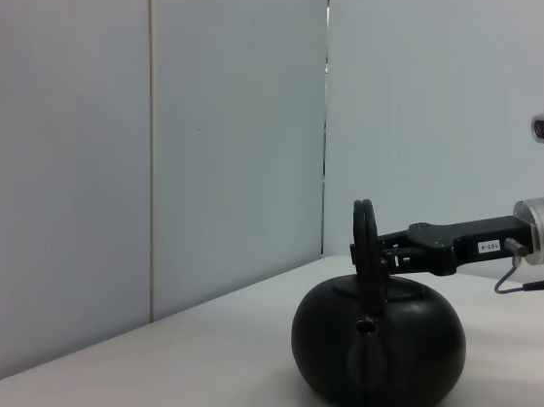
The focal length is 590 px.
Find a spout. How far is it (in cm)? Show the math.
Position in the image: (367, 363)
Endpoints: (348, 355), (384, 355)
Size in the image = 384 − 348 = 36 px
Real size ≈ 2.6 cm
Depth = focal length × real size ÷ size in the image = 590 × 2.6 ÷ 36 = 42.6 cm
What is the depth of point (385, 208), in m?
0.926
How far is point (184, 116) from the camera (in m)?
0.674
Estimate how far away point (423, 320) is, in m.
0.413
